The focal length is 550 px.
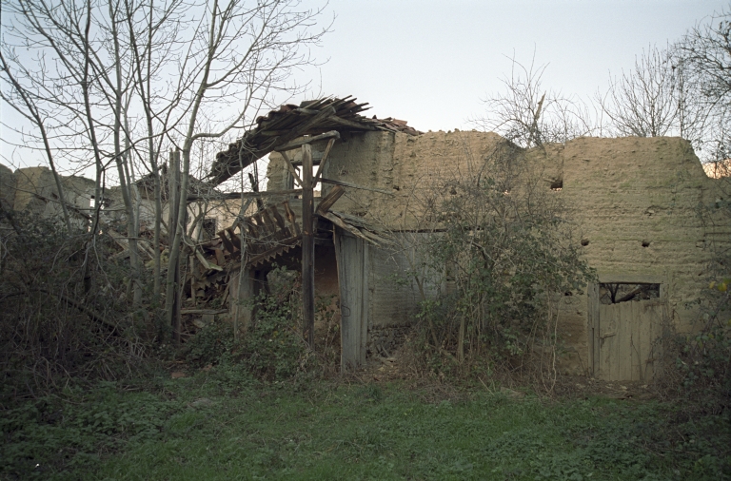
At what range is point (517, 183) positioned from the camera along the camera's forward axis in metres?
8.98

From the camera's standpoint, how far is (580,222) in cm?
899

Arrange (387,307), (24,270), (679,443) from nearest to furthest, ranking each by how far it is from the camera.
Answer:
(679,443), (24,270), (387,307)

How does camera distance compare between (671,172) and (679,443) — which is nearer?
(679,443)

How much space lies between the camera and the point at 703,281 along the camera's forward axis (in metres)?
8.38

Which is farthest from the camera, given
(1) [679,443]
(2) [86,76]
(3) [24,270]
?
(2) [86,76]

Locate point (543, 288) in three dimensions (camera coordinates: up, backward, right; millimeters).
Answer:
(-726, -8312, 2696)

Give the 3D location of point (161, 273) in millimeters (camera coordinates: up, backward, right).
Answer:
(-631, -10578, -3925)

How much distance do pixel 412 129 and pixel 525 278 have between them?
4603 millimetres

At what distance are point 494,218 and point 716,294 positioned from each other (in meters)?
3.19

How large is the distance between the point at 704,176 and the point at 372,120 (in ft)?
18.7

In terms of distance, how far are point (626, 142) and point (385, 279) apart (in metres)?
4.63

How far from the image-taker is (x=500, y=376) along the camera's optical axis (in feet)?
26.5

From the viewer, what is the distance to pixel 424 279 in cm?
870

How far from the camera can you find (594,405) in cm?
723

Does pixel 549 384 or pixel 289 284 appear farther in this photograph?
pixel 289 284

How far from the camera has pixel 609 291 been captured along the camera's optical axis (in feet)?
36.6

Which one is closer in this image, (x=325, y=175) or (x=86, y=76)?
(x=86, y=76)

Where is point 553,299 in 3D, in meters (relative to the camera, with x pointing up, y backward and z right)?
(-0.93, -8.59, 2.94)

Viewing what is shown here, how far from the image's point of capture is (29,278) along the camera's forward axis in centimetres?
682

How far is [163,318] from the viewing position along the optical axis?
8875 millimetres

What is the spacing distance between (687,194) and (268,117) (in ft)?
22.2

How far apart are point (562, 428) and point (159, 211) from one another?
23.3 ft
